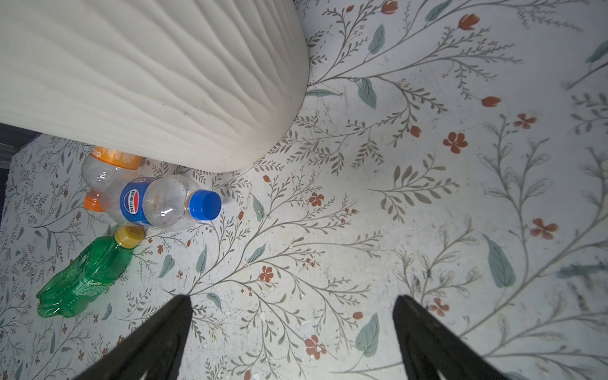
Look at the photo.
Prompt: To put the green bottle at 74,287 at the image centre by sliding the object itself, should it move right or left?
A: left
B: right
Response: B

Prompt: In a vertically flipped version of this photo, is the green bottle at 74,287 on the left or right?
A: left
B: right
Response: A

